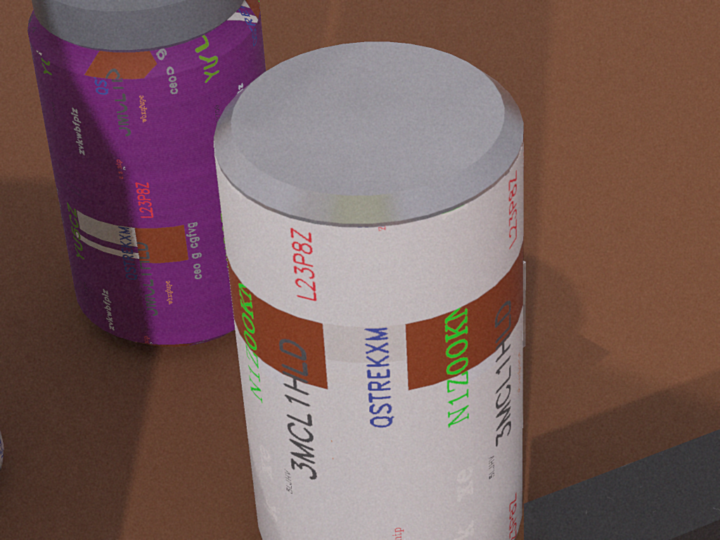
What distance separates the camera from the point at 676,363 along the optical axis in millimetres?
525

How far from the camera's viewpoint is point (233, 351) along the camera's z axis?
53.8 cm

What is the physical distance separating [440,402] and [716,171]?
0.673 feet

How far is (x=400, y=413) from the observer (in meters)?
0.417

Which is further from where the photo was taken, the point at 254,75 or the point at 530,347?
the point at 530,347

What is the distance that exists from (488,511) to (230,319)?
0.114 metres

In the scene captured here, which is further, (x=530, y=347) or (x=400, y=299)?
(x=530, y=347)

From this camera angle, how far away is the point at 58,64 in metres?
0.484

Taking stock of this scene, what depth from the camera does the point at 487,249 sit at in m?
0.402

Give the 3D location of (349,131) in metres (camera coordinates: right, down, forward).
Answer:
(-0.002, -0.029, 0.404)

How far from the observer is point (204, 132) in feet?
1.617

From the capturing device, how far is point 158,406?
52.1 cm

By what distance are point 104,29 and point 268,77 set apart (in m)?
0.069

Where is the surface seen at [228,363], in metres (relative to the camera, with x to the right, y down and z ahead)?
(-0.036, 0.026, 0.533)

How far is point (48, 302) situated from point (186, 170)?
8.4cm

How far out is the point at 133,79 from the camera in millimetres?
478
